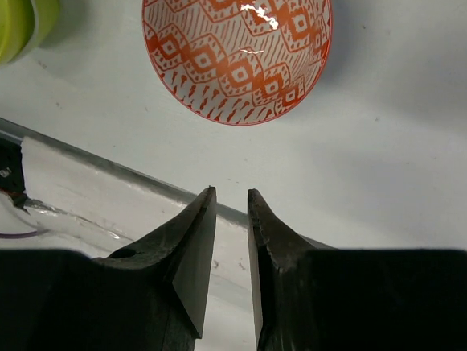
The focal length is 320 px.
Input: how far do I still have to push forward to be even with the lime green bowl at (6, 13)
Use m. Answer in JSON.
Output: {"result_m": 0.129}
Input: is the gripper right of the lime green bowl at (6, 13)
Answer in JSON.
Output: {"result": true}
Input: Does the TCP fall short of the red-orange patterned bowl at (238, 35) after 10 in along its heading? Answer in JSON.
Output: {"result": false}
